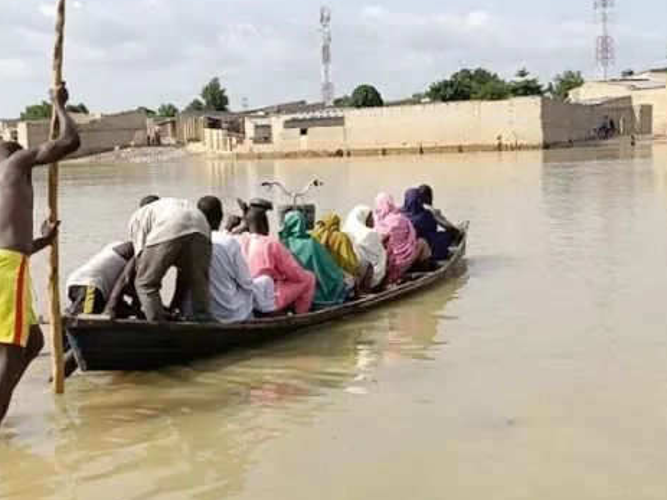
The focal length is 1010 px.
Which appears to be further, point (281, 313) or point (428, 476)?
point (281, 313)

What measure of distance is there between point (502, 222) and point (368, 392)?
10.2 m

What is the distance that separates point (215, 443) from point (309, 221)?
499 centimetres

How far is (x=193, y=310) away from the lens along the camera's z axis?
23.3ft

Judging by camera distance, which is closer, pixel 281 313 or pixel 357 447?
pixel 357 447

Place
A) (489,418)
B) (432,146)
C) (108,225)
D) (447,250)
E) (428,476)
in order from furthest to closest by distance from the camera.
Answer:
(432,146) > (108,225) > (447,250) > (489,418) > (428,476)

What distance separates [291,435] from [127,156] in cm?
5645

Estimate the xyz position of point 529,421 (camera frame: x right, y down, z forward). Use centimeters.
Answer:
(111, 97, 574)

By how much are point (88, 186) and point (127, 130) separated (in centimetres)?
3338

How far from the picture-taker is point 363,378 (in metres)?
6.89

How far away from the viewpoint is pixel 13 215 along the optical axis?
5.51m

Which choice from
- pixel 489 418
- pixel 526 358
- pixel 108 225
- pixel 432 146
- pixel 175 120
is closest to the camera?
pixel 489 418

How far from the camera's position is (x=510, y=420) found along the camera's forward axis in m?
5.79

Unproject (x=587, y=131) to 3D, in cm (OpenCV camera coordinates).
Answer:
(1220, -569, 4877)

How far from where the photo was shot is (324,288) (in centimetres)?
844

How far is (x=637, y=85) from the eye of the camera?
60375 millimetres

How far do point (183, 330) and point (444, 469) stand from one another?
2402 mm

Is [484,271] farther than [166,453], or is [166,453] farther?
[484,271]

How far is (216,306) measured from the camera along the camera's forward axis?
24.1ft

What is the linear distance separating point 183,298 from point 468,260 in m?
5.82

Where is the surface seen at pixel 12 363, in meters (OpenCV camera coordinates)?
(-1.75, 0.62, 5.53)

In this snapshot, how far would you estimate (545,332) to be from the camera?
8.06 metres

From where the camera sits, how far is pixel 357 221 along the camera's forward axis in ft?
30.9
